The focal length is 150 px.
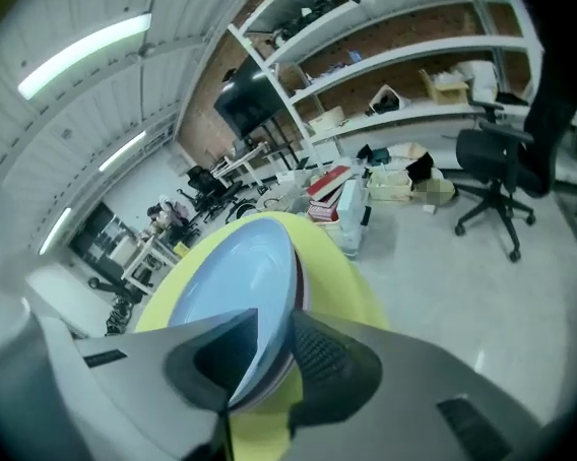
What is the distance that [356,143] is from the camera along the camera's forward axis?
5.621ft

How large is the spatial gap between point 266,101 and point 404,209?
1.764 m

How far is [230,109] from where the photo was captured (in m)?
1.715

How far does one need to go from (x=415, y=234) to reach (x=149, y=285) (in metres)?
3.103

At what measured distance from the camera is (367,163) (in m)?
1.262

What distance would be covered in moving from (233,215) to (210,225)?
2.537 ft

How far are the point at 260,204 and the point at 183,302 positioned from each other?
1295mm

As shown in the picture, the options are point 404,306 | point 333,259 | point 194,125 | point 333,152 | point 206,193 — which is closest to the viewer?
point 333,259

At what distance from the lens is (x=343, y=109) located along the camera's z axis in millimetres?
1471

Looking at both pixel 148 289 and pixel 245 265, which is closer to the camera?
pixel 245 265

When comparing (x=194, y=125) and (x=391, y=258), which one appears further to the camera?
(x=194, y=125)

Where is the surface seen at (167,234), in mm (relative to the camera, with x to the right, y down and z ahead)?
(-2493, 57, 2608)

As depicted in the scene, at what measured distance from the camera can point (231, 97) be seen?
5.121ft

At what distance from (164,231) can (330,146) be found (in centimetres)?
344.3

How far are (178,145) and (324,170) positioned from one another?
5117 mm

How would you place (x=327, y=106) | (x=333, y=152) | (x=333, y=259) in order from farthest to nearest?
(x=333, y=152) → (x=327, y=106) → (x=333, y=259)

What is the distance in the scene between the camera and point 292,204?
131.1 centimetres

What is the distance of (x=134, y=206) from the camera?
3281 mm

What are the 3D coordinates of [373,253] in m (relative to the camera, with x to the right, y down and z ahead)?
(0.539, 0.141, 0.909)

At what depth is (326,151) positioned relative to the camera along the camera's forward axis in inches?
78.95

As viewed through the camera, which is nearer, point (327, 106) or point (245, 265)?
point (245, 265)

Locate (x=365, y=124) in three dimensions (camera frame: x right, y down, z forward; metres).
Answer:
(0.631, -0.855, 1.047)

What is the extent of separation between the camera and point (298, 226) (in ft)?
0.889
